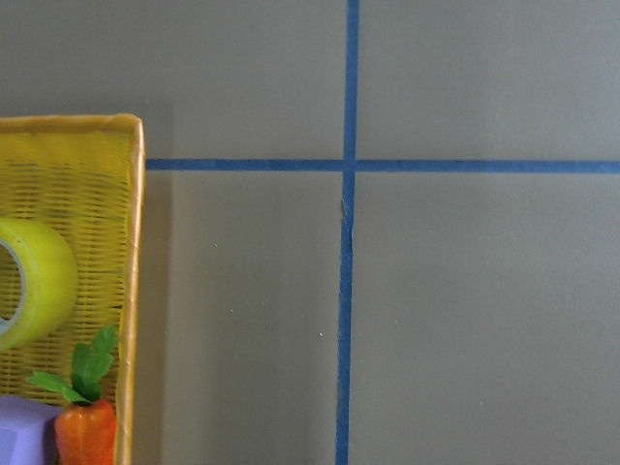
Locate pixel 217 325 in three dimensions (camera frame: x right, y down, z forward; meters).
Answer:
(-0.080, 0.080, 0.382)

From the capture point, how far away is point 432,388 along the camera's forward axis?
36.2cm

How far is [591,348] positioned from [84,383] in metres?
0.40

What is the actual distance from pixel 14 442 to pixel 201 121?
28.6cm

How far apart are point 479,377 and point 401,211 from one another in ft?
0.48

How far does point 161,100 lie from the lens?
15.67 inches

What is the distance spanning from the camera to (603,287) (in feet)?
1.15

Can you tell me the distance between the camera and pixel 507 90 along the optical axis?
36.6 cm

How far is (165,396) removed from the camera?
0.38 meters

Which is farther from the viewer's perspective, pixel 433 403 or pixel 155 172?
pixel 155 172

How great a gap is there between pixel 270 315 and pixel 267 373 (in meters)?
0.05

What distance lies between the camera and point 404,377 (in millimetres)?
365

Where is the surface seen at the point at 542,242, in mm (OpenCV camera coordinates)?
(185, 9, 358)

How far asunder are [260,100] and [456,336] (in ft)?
0.84

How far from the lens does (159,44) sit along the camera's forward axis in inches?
15.79

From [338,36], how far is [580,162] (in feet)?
0.73

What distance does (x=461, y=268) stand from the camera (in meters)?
0.36

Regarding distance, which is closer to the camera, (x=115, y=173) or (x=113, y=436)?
(x=113, y=436)

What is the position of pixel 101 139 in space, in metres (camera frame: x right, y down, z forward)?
(-0.162, -0.070, 0.346)

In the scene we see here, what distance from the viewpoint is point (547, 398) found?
352 mm

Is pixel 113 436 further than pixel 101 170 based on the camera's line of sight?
No
